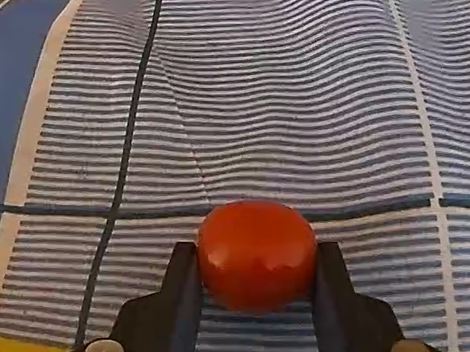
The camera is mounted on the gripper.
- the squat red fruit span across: 1.1 in
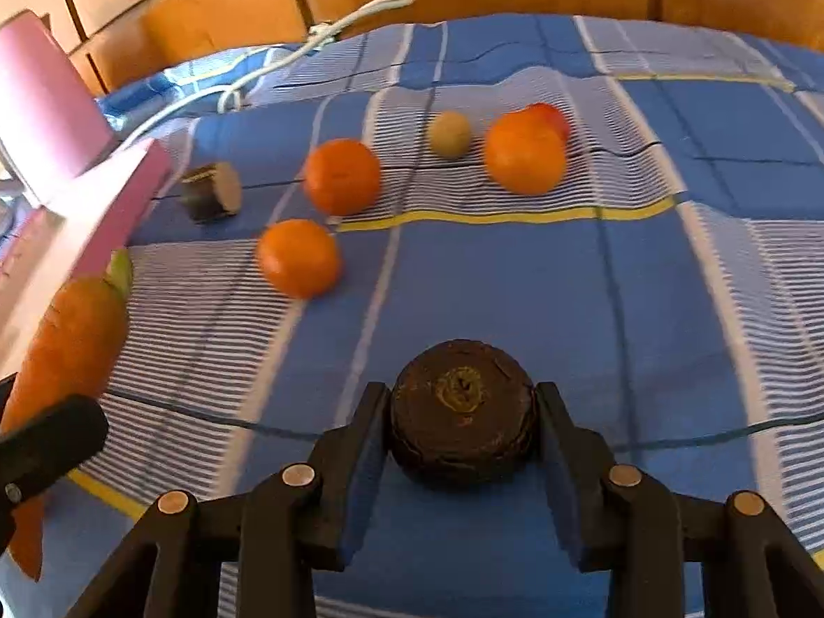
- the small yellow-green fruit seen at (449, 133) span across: 1.0 in
